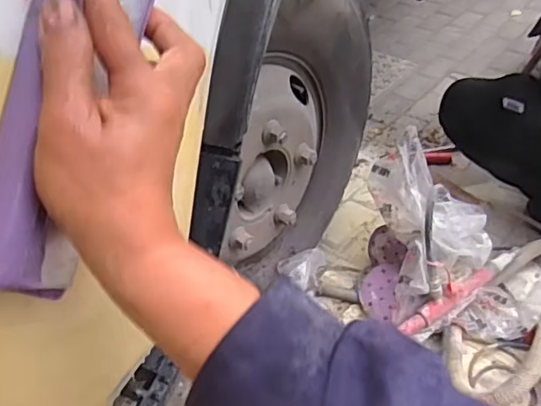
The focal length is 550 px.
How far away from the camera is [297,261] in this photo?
3.803ft

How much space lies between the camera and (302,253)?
117.4cm

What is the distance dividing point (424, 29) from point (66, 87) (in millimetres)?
2385

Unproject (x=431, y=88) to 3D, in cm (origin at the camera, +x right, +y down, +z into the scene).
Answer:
(58.2, -41.7, 202.2)

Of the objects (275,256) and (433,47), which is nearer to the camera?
(275,256)

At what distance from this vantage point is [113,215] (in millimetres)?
274

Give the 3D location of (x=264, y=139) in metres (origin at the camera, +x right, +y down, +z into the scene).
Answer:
(-0.010, -0.102, 0.888)

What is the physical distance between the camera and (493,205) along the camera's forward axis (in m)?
1.47

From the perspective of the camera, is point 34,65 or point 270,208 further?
point 270,208

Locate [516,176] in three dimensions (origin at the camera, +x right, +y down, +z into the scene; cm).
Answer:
(59.3, -6.4, 134.2)

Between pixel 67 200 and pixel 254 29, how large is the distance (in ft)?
1.09

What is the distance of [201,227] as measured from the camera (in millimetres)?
583

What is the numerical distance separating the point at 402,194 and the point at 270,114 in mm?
387

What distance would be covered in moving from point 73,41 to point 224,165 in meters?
0.29

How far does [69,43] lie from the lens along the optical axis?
0.28m

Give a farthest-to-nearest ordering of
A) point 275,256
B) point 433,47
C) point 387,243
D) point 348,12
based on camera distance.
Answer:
point 433,47 > point 387,243 > point 275,256 > point 348,12

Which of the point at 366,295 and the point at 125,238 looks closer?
the point at 125,238

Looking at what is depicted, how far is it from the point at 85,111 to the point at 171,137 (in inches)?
1.88

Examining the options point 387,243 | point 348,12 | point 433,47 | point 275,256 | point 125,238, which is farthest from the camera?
point 433,47

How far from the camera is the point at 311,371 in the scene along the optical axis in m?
0.28

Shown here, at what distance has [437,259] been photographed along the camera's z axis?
3.628 feet

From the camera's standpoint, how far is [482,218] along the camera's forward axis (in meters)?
1.14

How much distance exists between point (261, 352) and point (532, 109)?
114.2 centimetres
